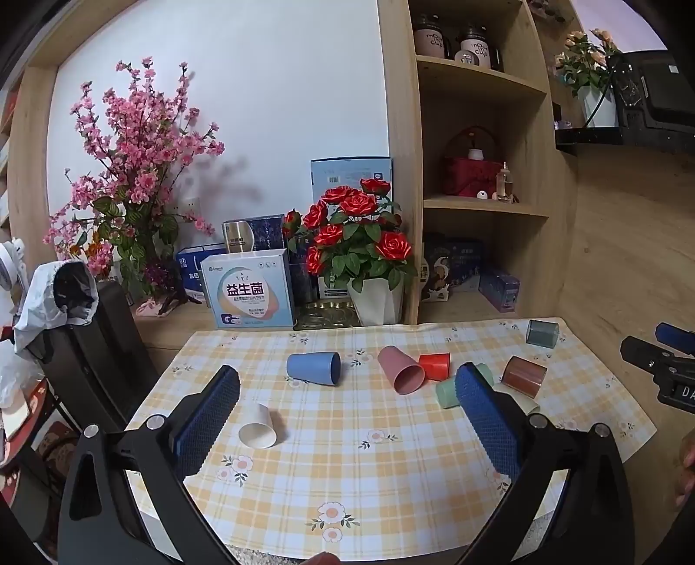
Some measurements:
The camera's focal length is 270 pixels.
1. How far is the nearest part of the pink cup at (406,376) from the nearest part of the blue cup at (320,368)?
About 8.7 cm.
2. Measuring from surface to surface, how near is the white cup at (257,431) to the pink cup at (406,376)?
About 23.9 cm.
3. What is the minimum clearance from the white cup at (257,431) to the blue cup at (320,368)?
About 12.0 cm.
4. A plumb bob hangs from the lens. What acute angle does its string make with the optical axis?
About 68 degrees.
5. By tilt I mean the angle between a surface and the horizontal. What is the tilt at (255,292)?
About 89 degrees.
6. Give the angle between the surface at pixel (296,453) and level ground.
About 0 degrees.
